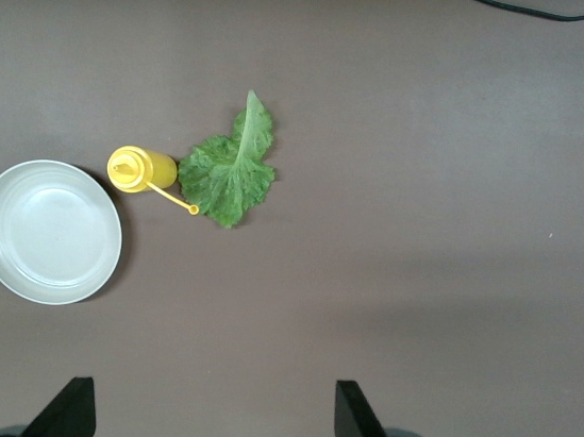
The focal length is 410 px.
> Please estimate how far the lettuce leaf @ (226, 179) lies ahead of the gripper tips along its pointing axis.
(a) 20.0 centimetres (b) 39.3 centimetres
b
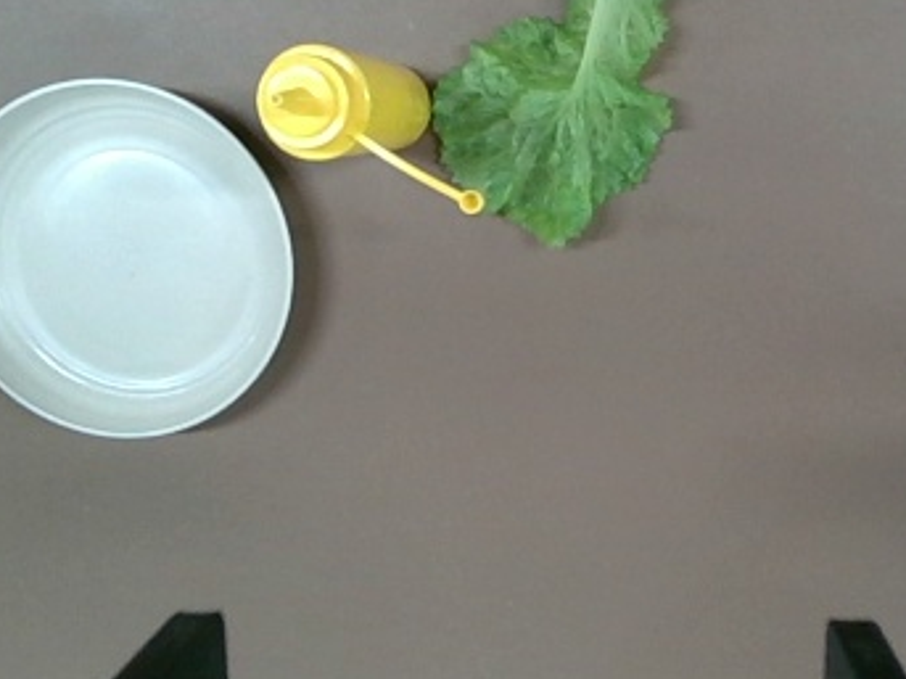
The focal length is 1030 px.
> Please estimate how far the lettuce leaf @ (548, 120) lies ahead of the gripper tips along its pointing axis.
(a) 128.7 centimetres (b) 71.1 centimetres (c) 39.3 centimetres
c
